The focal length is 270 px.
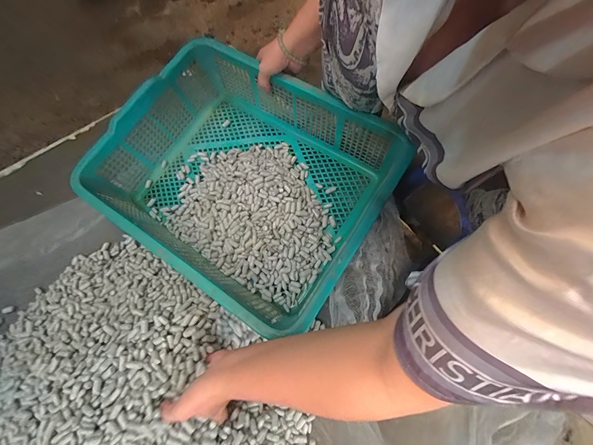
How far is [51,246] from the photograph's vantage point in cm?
54.2

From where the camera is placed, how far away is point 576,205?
102 mm

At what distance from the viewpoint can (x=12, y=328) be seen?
474 mm

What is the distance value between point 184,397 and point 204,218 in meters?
0.295

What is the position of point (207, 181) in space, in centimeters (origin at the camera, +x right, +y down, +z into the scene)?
(-18.2, -8.4, 55.6)

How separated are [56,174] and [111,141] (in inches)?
13.79

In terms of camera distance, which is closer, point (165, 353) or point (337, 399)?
point (337, 399)

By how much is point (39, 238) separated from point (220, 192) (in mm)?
380

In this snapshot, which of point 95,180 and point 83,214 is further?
point 83,214

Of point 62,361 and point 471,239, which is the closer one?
point 471,239

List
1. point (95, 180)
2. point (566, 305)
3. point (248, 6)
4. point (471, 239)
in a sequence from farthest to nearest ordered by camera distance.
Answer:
point (248, 6) > point (95, 180) > point (471, 239) > point (566, 305)

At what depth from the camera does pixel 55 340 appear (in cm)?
42.4

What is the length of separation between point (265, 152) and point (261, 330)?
0.355m

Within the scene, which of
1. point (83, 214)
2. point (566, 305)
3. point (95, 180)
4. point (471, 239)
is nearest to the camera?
point (566, 305)

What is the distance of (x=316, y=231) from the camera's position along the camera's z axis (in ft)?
1.672

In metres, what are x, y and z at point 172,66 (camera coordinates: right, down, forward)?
(-0.236, -0.296, 0.520)

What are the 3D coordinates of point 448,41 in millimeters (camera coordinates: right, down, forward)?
(122, -146, 220)

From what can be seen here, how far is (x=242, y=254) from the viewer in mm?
494

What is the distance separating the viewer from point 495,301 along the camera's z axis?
134mm

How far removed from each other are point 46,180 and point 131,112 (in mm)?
405

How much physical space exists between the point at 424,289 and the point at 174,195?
0.536 meters

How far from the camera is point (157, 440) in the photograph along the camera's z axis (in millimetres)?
341

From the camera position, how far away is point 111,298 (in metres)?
0.460
